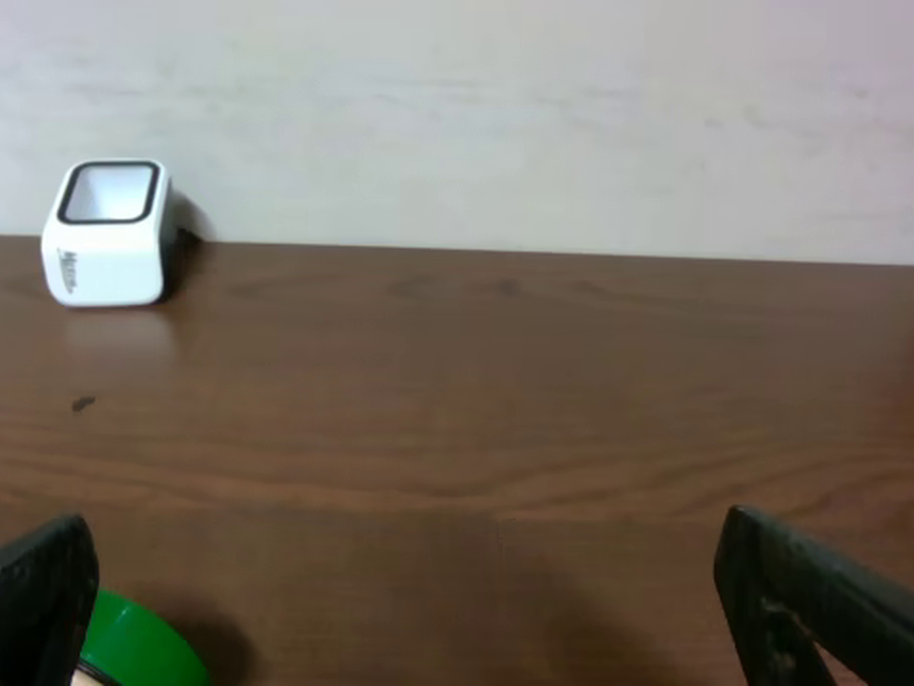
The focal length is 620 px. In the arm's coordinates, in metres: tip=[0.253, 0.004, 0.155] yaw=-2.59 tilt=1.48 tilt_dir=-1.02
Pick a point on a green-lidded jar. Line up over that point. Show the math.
Green-lidded jar: pixel (136, 650)
Spot straight below the gripper: below the picture
Gap right in the picture ≈ -0.080 m
Gap up in the picture ≈ 0.051 m
Picture right, in the arm's axes = (cos(yaw), sin(yaw)) = (cos(-2.59), sin(-2.59)) = (-0.852, -0.524)
Picture up, in the arm's axes = (-sin(yaw), cos(yaw)) = (0.524, -0.852)
Move = gap right × picture right + gap up × picture up = -0.080 × (-0.852, -0.524) + 0.051 × (0.524, -0.852) = (0.095, -0.002) m
New position = tip + move = (0.253, 0.004) + (0.095, -0.002) = (0.348, 0.002) m
Distance to move = √(0.095² + (-0.002)²) = 0.095 m
Lined up already (within 0.02 m)? 0.095 ≥ 0.02, so no
